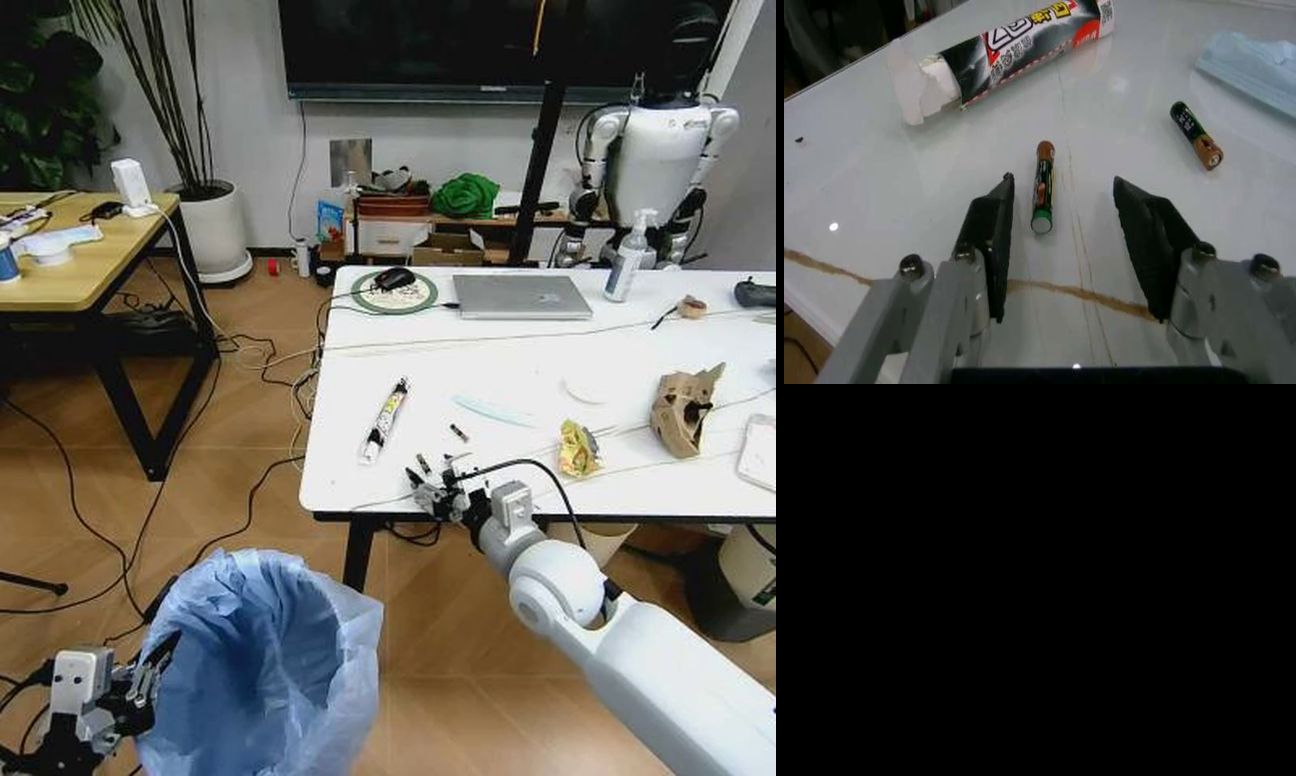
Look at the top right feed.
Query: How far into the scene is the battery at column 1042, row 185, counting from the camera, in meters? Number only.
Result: 0.126
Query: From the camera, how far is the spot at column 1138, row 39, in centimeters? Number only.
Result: 24.6
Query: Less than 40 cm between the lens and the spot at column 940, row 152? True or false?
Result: True.
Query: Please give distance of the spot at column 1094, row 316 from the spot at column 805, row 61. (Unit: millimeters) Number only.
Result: 1998
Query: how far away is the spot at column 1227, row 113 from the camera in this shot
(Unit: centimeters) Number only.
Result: 17.8
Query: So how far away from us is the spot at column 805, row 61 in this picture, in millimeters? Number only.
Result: 1459
